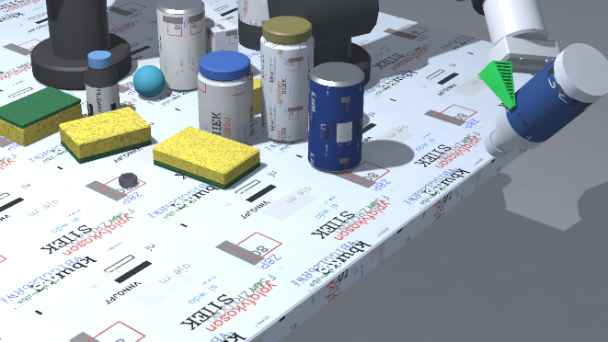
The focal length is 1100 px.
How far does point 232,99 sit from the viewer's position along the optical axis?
53.32 inches

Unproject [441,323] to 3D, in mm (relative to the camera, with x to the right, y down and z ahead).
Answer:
(261, 290, 2113)

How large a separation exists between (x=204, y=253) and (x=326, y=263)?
0.131 m

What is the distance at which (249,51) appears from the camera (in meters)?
1.664

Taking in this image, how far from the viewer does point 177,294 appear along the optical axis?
1.117 m

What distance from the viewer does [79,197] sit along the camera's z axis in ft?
4.209

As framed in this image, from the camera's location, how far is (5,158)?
1.363 meters

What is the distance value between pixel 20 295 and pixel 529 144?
0.562m

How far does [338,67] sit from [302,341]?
864 mm

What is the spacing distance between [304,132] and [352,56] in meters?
0.209

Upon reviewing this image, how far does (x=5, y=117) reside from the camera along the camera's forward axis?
139.2 centimetres

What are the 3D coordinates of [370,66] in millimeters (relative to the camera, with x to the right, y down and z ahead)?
(94, -148, 1560)

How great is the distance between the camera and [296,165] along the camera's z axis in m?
1.357

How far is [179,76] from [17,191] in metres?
0.324

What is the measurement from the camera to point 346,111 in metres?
1.297

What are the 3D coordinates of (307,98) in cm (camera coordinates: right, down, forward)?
(0.5, -9.1, 138.4)

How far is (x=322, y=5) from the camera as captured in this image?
4.816 feet
